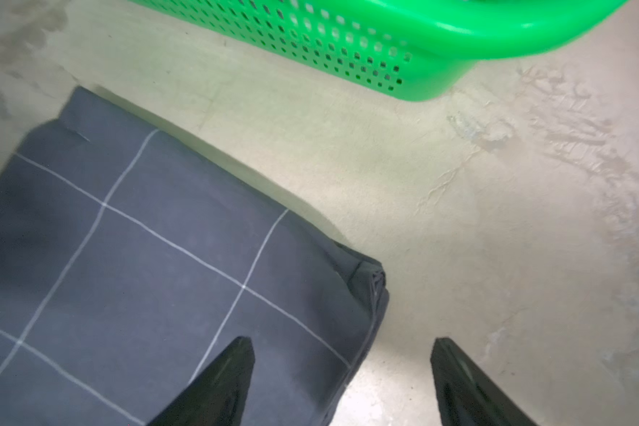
What is the fingertip distance to the basket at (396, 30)? Roughly is fine.
Answer:
approximately 4 inches
